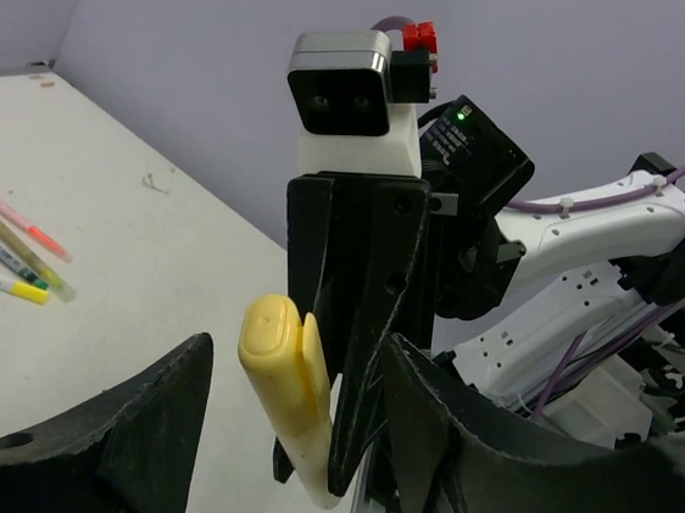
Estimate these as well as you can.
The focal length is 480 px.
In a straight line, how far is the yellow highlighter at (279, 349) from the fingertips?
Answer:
about 0.029 meters
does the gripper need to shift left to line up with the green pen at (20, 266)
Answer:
yes
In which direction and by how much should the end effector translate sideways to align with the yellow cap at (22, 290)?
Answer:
left: 0.283 meters
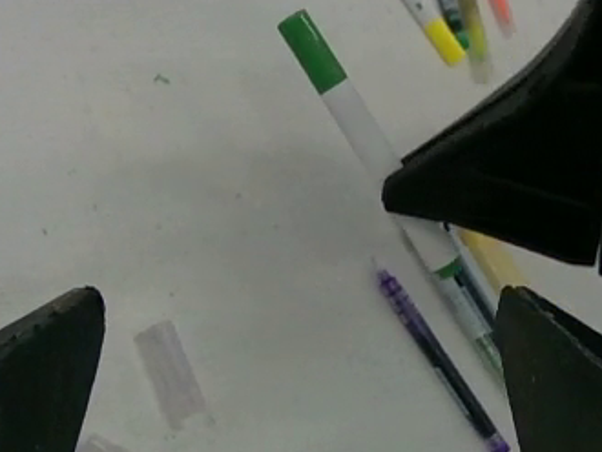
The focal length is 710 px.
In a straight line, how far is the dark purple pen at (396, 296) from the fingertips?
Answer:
about 0.230 meters
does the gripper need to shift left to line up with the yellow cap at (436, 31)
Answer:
no
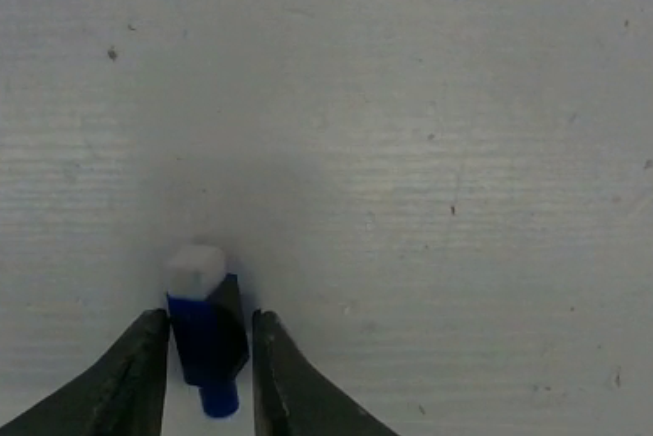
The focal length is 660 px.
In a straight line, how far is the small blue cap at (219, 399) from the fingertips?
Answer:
about 0.019 meters
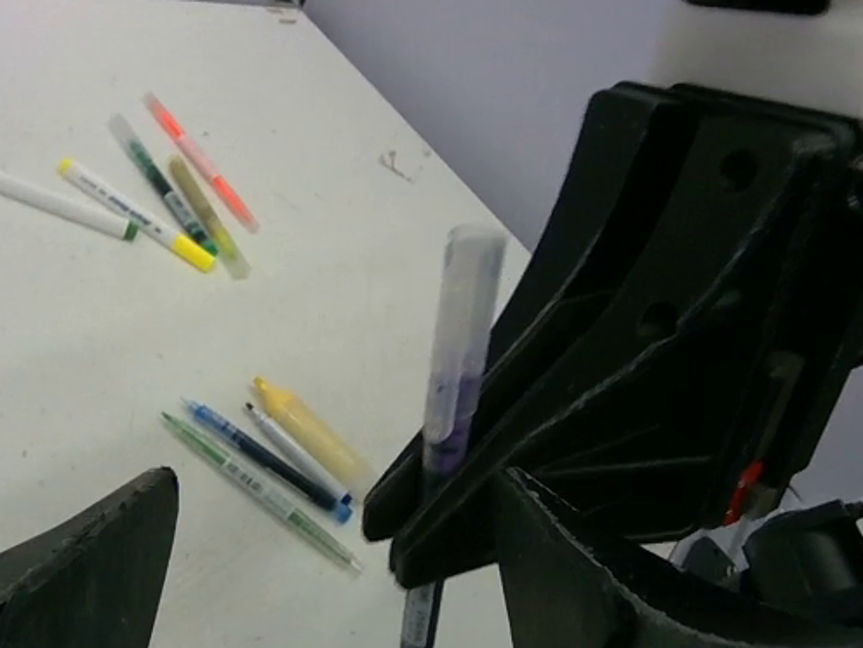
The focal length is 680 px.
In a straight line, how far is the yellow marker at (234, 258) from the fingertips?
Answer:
about 0.372 meters
